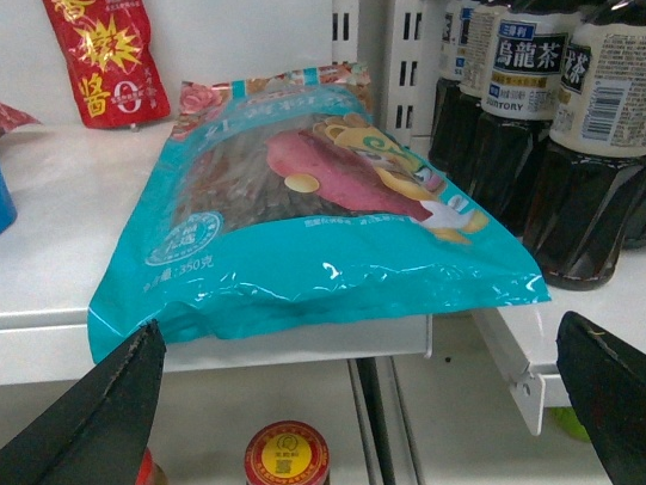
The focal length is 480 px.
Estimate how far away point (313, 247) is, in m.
0.22
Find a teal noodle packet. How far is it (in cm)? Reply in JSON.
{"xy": [283, 215], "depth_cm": 24.2}
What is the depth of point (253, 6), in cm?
48.1
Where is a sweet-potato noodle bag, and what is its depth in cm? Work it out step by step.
Pixel: (92, 0)
Edges: (60, 46), (147, 16)
Span in the image = sqrt((147 - 60)^2 + (46 - 16)^2) = 92 px
Real span: about 9.0 cm
Depth = focal length * real span / span in the image = 480 * 9.0 / 92 = 47.0 cm
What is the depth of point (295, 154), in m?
0.29
